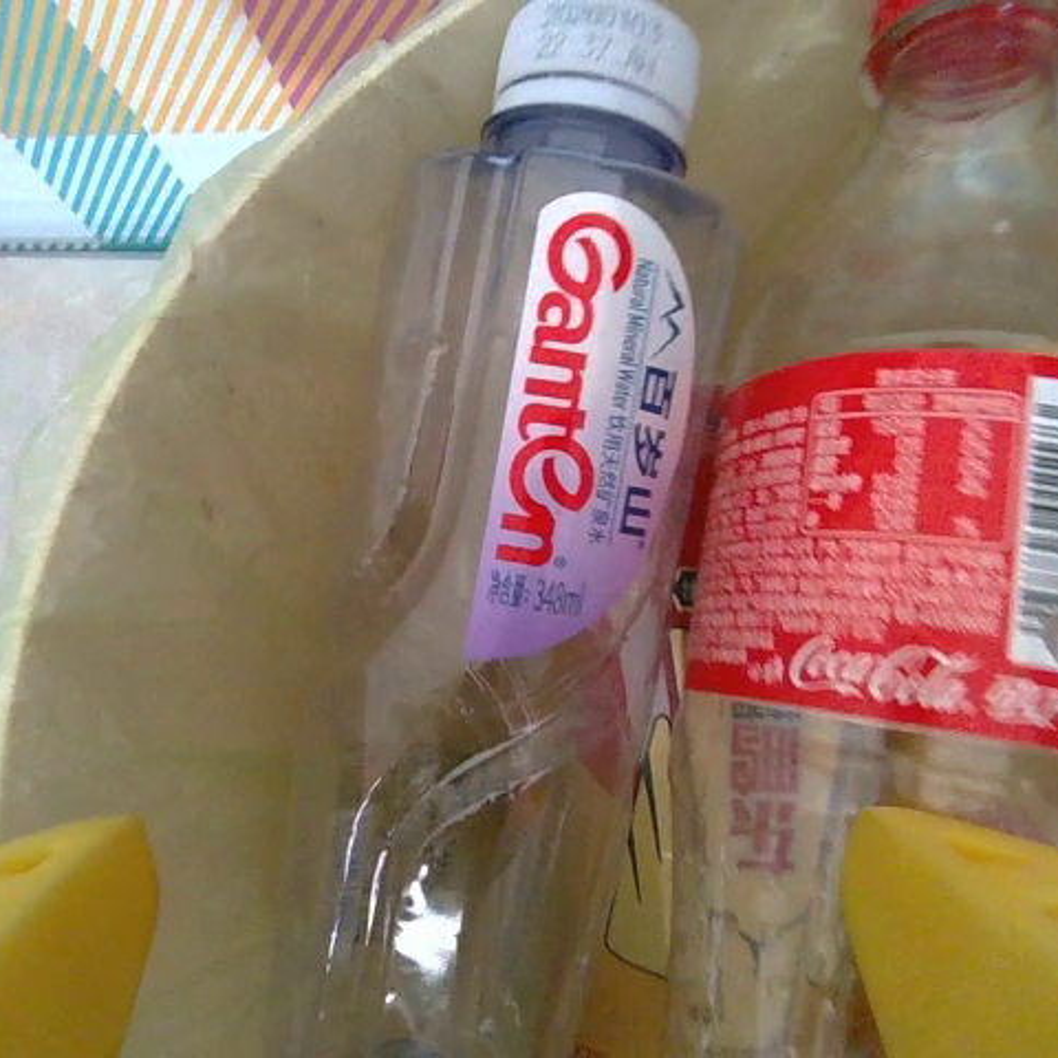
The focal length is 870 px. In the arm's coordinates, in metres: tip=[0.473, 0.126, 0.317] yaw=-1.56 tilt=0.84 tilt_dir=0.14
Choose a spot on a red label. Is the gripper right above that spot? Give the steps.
Red label: pixel (944, 549)
Spot straight below the gripper: (598, 869)
Gap right in the picture: about 0.053 m
Gap up in the picture: about 0.033 m
Picture right, in the arm's axes = (cos(yaw), sin(yaw)) = (cos(-1.56), sin(-1.56)) = (0.011, -1.000)
Picture up, in the arm's axes = (-sin(yaw), cos(yaw)) = (1.000, 0.011)
Move = gap right * picture right + gap up * picture up = 0.053 * (0.011, -1.000) + 0.033 * (1.000, 0.011) = (0.034, -0.053) m
Goal = tip + move = (0.473, 0.126) + (0.034, -0.053) = (0.507, 0.073) m
Distance to move = sqrt(0.034^2 + (-0.053)^2) = 0.063 m
Lined up (within 0.02 m)? 0.063 >= 0.02, so no
